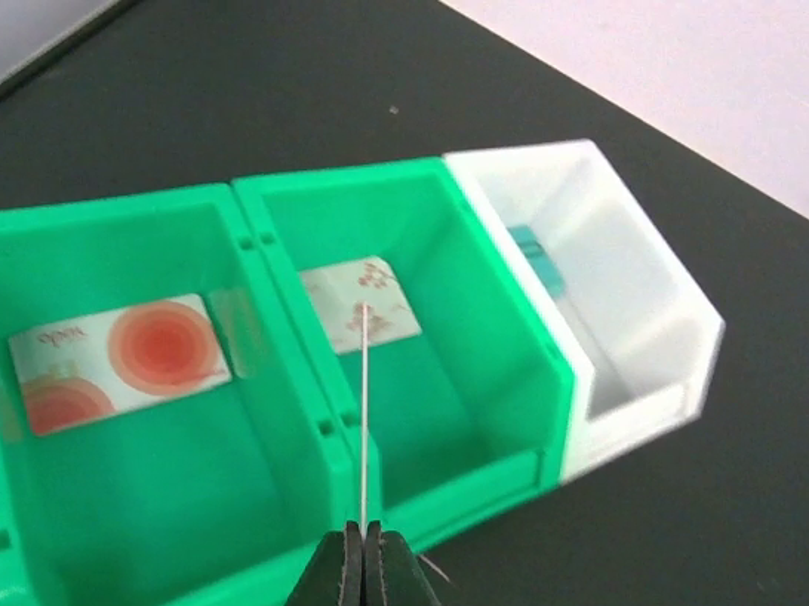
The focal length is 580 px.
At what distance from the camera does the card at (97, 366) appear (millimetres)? 279 millimetres.
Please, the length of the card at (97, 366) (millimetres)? 92 millimetres.
